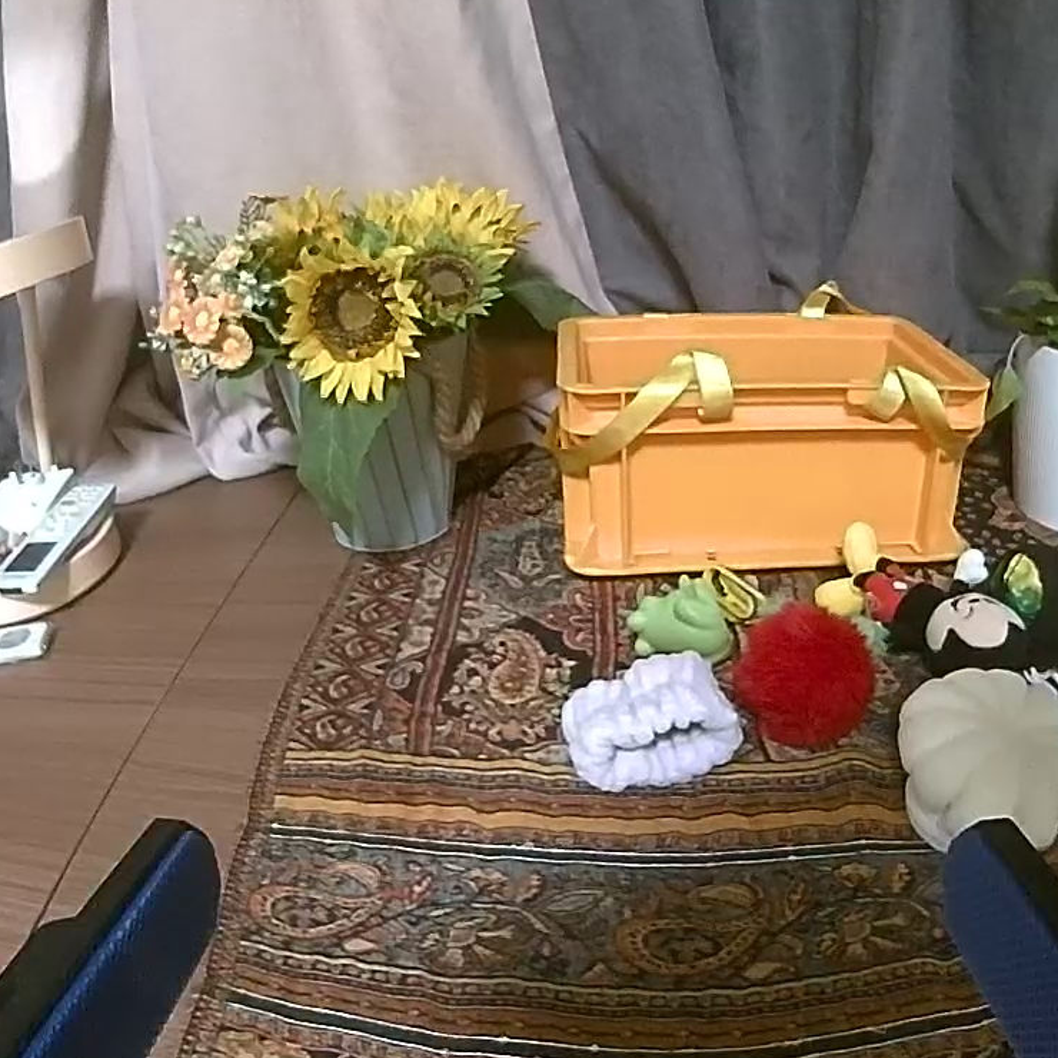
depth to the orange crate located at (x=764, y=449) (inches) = 22.6
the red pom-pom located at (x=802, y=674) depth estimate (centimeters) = 44.6
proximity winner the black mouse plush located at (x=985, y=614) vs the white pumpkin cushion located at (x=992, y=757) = white pumpkin cushion
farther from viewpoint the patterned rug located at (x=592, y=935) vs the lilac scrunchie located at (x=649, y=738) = lilac scrunchie
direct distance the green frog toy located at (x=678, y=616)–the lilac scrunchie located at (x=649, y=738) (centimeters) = 10.6
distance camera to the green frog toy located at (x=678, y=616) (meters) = 0.511
